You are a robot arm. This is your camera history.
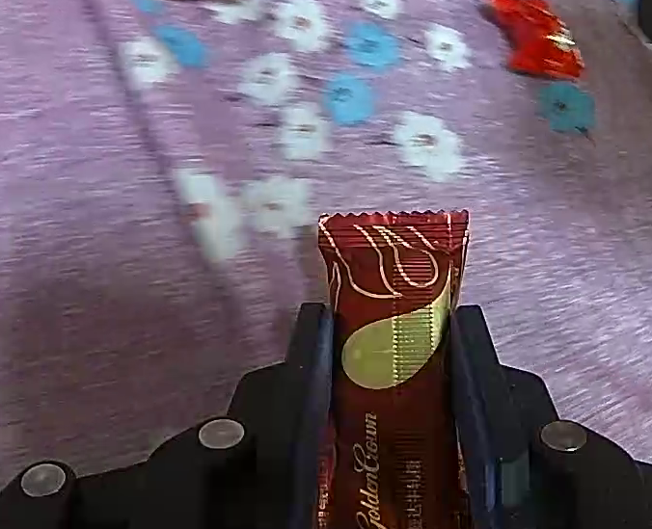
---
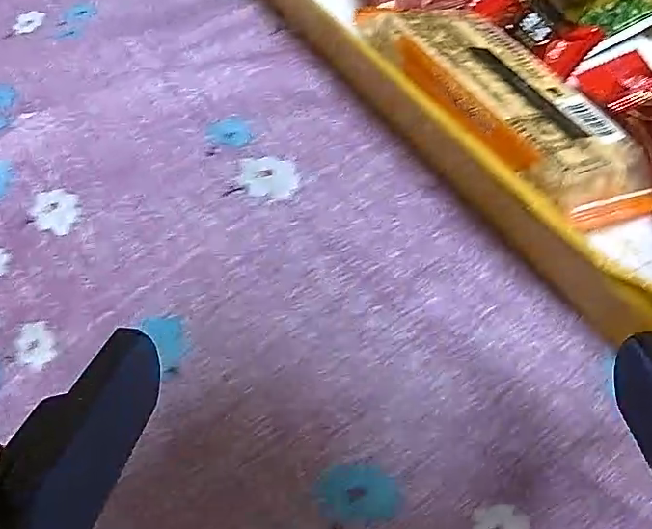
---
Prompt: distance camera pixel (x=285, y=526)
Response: It's roughly 17.3 cm from the lens.

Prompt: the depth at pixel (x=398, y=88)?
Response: Approximately 20.2 cm.

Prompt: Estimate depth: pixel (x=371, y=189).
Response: Estimated at 23.0 cm.

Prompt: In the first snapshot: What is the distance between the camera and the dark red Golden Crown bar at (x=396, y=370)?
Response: Maybe 11.4 cm.

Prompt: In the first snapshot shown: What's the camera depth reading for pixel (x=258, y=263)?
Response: Around 16.1 cm.

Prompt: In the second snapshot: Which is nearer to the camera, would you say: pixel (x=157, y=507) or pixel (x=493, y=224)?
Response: The closer one is pixel (x=157, y=507).

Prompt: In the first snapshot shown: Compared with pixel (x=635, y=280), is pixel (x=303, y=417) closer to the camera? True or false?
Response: true

